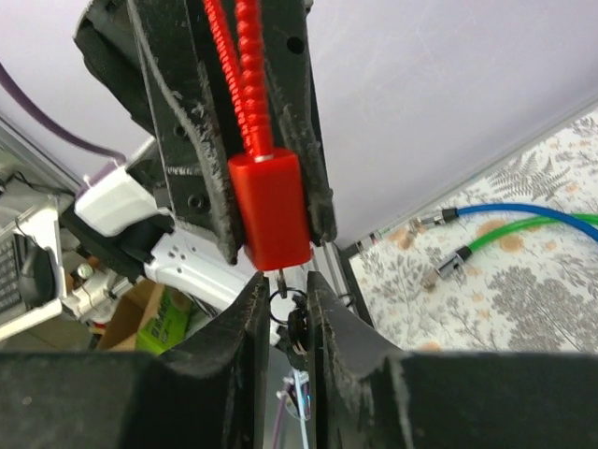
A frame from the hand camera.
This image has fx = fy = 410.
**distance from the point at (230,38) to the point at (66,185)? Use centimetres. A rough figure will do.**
70

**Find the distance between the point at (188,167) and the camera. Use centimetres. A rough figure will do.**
17

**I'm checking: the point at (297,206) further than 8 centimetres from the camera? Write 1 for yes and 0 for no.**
1

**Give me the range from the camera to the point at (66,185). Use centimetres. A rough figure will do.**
71

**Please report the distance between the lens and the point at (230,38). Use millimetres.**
121

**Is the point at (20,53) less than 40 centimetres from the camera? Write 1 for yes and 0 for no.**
0

